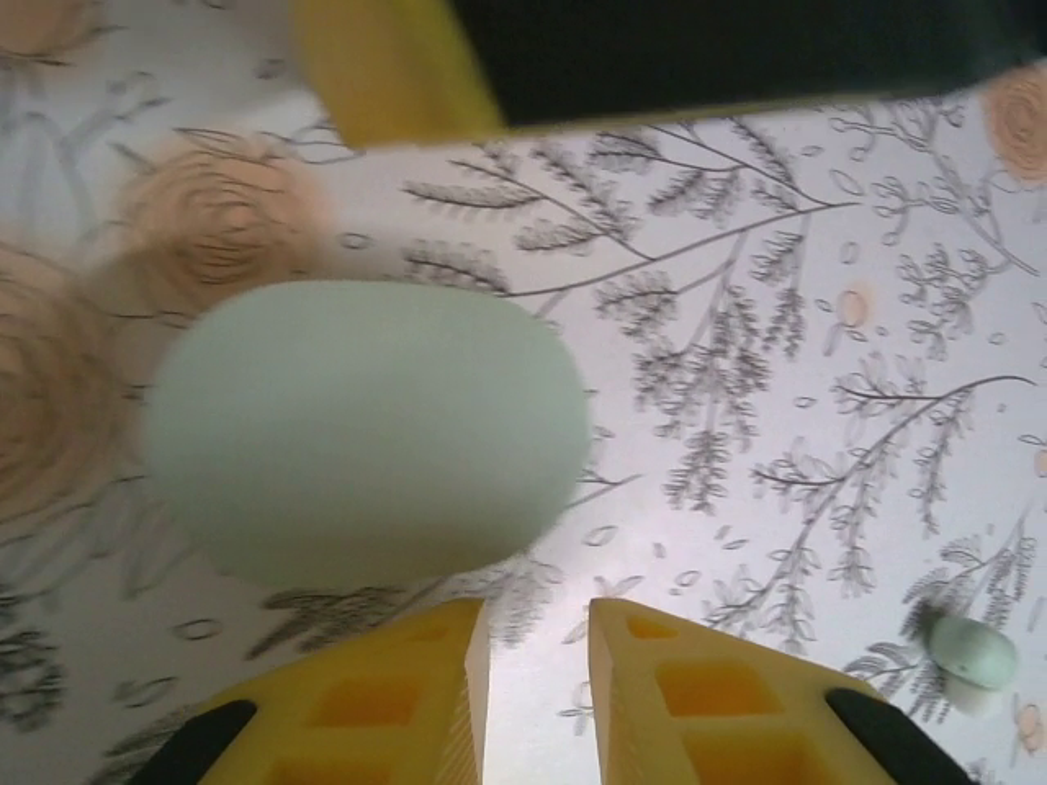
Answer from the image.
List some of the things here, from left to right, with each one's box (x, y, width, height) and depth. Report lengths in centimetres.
1. black and yellow object: [294, 0, 753, 146], 5.7 cm
2. pale green oval object: [929, 617, 89, 73], 15.4 cm

